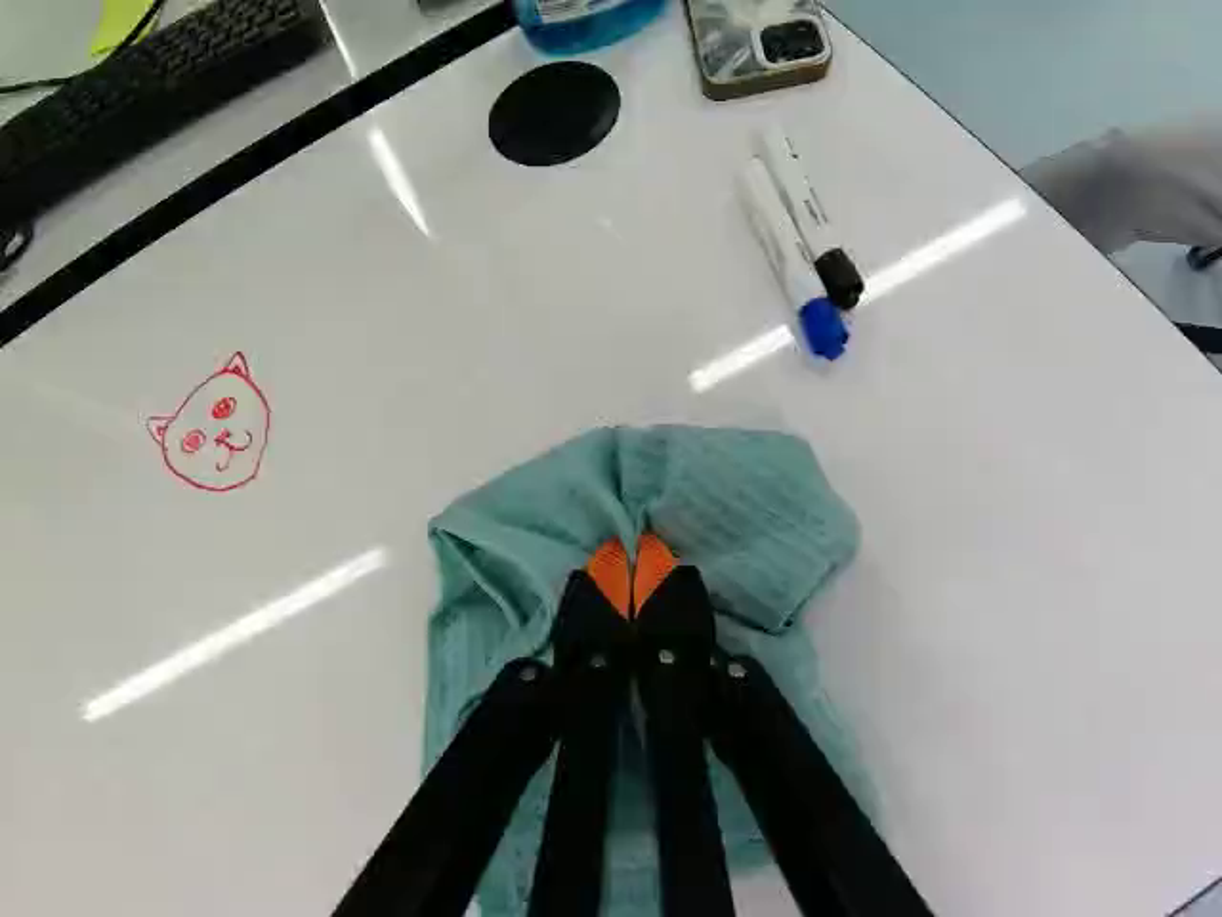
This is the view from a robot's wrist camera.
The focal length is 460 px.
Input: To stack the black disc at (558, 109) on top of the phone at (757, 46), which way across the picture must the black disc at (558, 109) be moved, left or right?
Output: Right
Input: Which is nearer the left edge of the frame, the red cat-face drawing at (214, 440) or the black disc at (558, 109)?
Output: The red cat-face drawing
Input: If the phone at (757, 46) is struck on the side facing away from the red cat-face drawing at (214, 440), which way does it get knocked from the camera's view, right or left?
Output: Left
